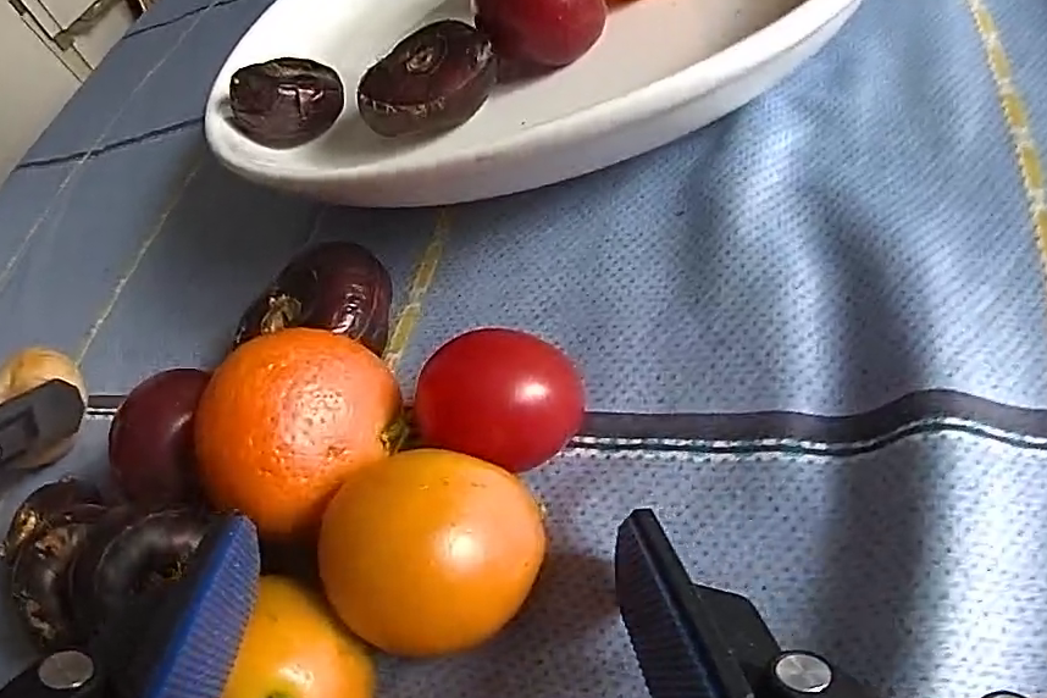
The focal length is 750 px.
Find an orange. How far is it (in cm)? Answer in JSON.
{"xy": [431, 541], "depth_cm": 11.6}
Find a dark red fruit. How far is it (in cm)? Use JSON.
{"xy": [498, 398], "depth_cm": 13.8}
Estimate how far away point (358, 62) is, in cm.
29.7
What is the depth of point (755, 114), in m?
0.18
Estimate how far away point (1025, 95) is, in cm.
13.9
